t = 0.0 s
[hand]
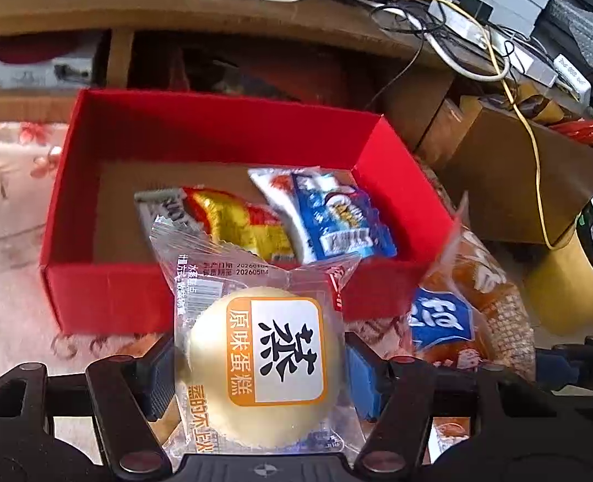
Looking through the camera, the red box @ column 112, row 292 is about 20.0cm away.
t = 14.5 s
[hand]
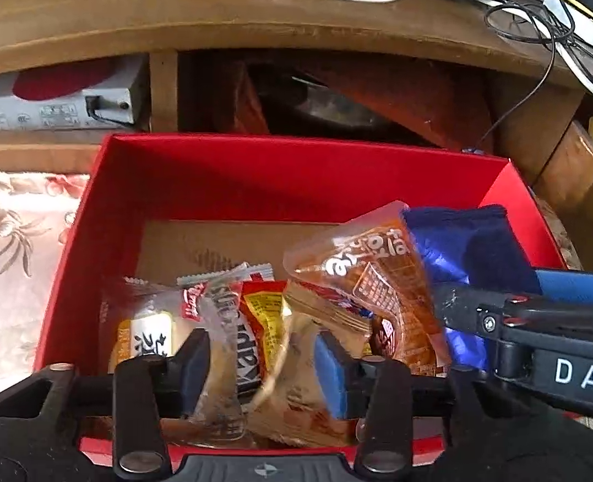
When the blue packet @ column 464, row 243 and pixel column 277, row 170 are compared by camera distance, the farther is pixel column 277, row 170.
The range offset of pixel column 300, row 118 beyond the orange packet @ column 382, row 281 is 19.6cm.
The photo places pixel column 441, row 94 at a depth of 39.0cm.
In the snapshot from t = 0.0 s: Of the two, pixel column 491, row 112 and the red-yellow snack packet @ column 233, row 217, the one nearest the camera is the red-yellow snack packet @ column 233, row 217.
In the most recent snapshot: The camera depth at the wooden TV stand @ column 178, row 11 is 22.6cm.
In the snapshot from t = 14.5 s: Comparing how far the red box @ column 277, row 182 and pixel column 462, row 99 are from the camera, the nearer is the red box @ column 277, row 182.
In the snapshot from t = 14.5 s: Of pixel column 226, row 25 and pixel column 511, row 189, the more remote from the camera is pixel column 511, row 189.
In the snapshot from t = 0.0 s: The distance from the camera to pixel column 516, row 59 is 57.4cm.
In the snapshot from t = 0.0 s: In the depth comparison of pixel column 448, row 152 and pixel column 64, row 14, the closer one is pixel column 64, row 14.
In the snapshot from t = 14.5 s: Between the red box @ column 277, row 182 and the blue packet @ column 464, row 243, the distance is 13.9cm.
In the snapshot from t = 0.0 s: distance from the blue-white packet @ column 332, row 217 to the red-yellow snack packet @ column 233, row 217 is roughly 8.0cm
